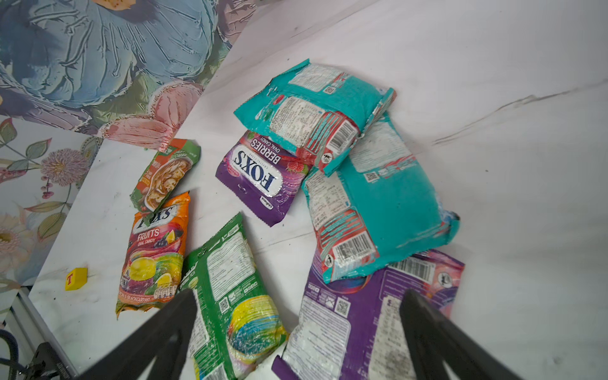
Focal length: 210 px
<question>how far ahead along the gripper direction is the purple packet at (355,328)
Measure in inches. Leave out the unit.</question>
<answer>1.7</answer>
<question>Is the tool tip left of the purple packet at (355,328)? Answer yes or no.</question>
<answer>yes</answer>
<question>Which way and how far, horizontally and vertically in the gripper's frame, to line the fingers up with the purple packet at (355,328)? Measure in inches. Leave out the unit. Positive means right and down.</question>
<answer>[2.0, 3.8]</answer>
